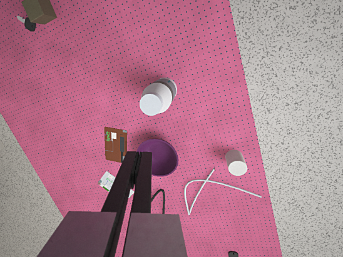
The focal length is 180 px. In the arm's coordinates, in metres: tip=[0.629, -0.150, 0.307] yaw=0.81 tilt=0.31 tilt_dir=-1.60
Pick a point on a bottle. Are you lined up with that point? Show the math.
Bottle: at (158, 96)
Where the gripper would land: (173, 98)
Offset right in the image ≈ -0.009 m
Offset up in the image ≈ 0.026 m
Image right, in the arm's axes = (cos(yaw), sin(yaw)) = (cos(0.81), sin(0.81)) = (0.689, 0.724)
Image up, in the arm's axes = (-sin(yaw), cos(yaw)) = (-0.724, 0.689)
Move = offset right * image right + offset up * image up = -0.009 * (0.689, 0.724) + 0.026 * (-0.724, 0.689) = (-0.025, 0.011) m
New position = tip + move = (0.629, -0.150) + (-0.025, 0.011) = (0.604, -0.139) m
Distance to move = sqrt((-0.025)^2 + 0.011^2) = 0.027 m
Lined up (within 0.02 m)? 0.027 >= 0.02, so no
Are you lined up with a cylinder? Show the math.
Cylinder: at (236, 162)
Where the gripper would land: (173, 98)
Offset right in the image ≈ 0.121 m
Offset up in the image ≈ -0.094 m
Image right, in the arm's axes = (cos(yaw), sin(yaw)) = (cos(0.81), sin(0.81)) = (0.689, 0.724)
Image up, in the arm's axes = (-sin(yaw), cos(yaw)) = (-0.724, 0.689)
Move = offset right * image right + offset up * image up = 0.121 * (0.689, 0.724) + (-0.094) * (-0.724, 0.689) = (0.151, 0.023) m
New position = tip + move = (0.629, -0.150) + (0.151, 0.023) = (0.780, -0.127) m
Distance to move = sqrt(0.151^2 + 0.023^2) = 0.153 m
Lined up (within 0.02 m)? 0.153 >= 0.02, so no
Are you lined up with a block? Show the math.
Block: at (39, 9)
Where the gripper would land: (173, 98)
Offset right in the image ≈ -0.237 m
Offset up in the image ≈ 0.142 m
Image right, in the arm's axes = (cos(yaw), sin(yaw)) = (cos(0.81), sin(0.81)) = (0.689, 0.724)
Image up, in the arm's axes = (-sin(yaw), cos(yaw)) = (-0.724, 0.689)
Move = offset right * image right + offset up * image up = -0.237 * (0.689, 0.724) + 0.142 * (-0.724, 0.689) = (-0.266, -0.074) m
New position = tip + move = (0.629, -0.150) + (-0.266, -0.074) = (0.363, -0.224) m
Distance to move = sqrt((-0.266)^2 + (-0.074)^2) = 0.276 m
Lined up (within 0.02 m)? 0.276 >= 0.02, so no
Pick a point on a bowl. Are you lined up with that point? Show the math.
Bowl: at (161, 156)
Where the gripper would land: (173, 98)
Offset right in the image ≈ -0.017 m
Offset up in the image ≈ -0.128 m
Image right, in the arm's axes = (cos(yaw), sin(yaw)) = (cos(0.81), sin(0.81)) = (0.689, 0.724)
Image up, in the arm's axes = (-sin(yaw), cos(yaw)) = (-0.724, 0.689)
Move = offset right * image right + offset up * image up = -0.017 * (0.689, 0.724) + (-0.128) * (-0.724, 0.689) = (0.081, -0.100) m
New position = tip + move = (0.629, -0.150) + (0.081, -0.100) = (0.710, -0.250) m
Distance to move = sqrt(0.081^2 + (-0.100)^2) = 0.129 m
Lined up (within 0.02 m)? 0.129 >= 0.02, so no
